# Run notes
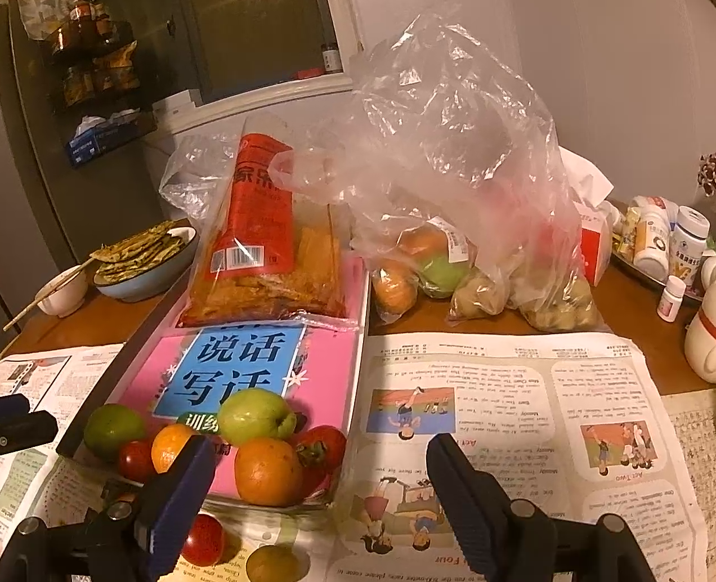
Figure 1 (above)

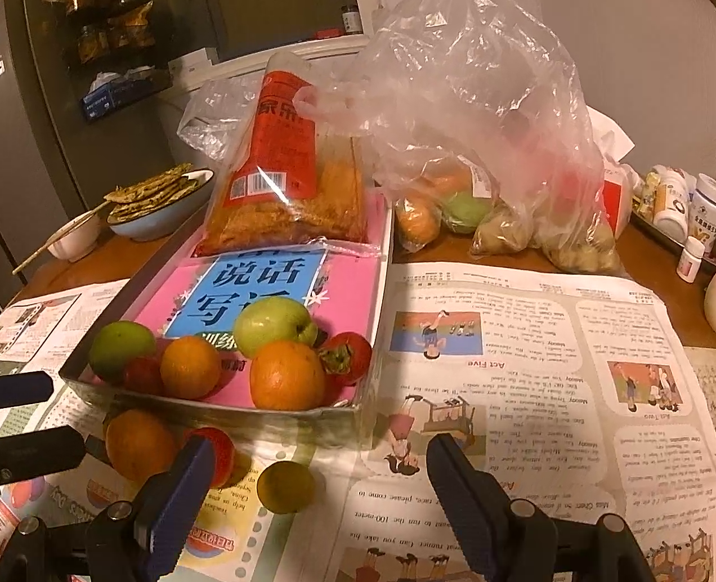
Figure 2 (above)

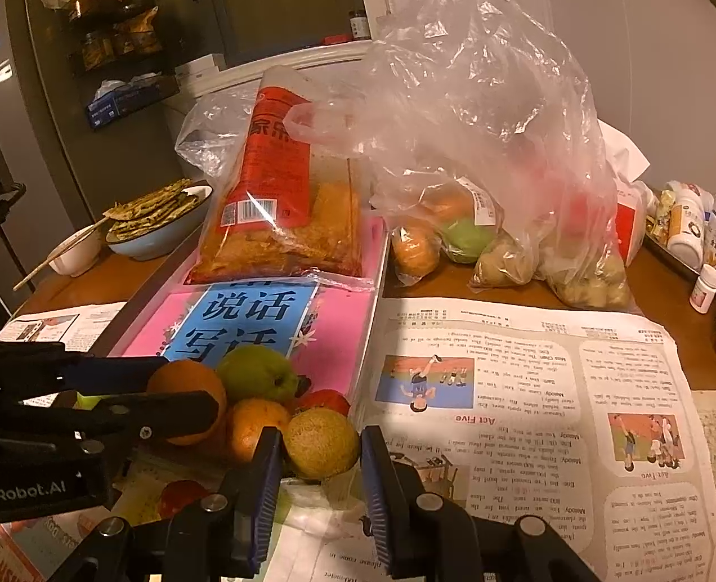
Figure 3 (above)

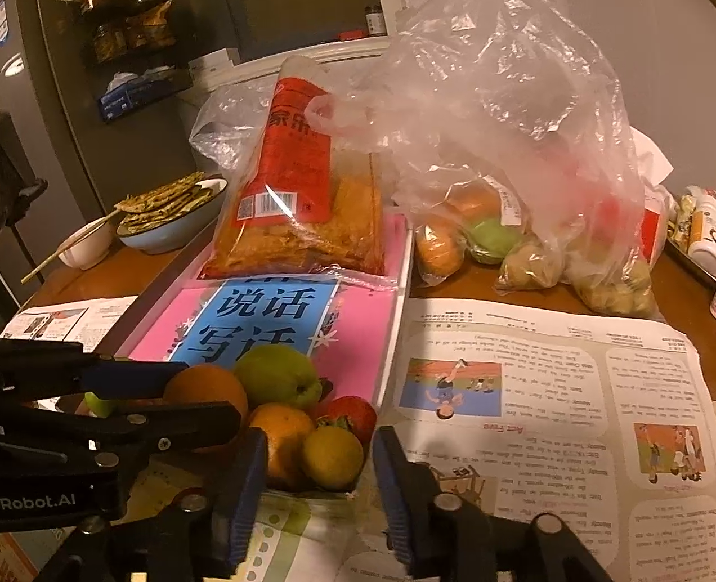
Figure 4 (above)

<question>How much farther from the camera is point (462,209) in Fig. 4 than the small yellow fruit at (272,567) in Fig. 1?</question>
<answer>134 mm</answer>
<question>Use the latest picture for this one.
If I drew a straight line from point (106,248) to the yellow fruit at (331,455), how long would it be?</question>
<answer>565 mm</answer>
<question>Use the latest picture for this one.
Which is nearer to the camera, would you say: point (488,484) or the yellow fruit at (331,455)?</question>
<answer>The yellow fruit at (331,455)</answer>
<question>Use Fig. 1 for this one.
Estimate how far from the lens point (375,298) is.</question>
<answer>316 mm</answer>
